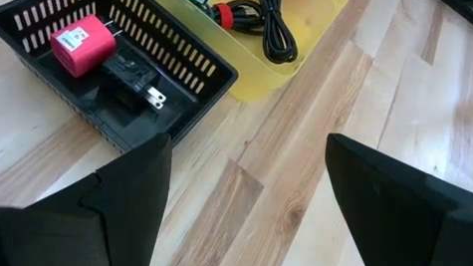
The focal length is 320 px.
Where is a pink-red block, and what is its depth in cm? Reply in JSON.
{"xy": [81, 49], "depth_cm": 25.2}
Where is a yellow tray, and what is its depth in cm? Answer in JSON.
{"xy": [310, 5], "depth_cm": 40.7}
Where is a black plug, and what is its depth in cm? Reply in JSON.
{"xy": [132, 81], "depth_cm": 25.5}
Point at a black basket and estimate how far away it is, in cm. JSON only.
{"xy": [199, 55], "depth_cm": 27.7}
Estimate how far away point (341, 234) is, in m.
0.291
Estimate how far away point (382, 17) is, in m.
0.506
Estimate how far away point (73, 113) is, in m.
0.259
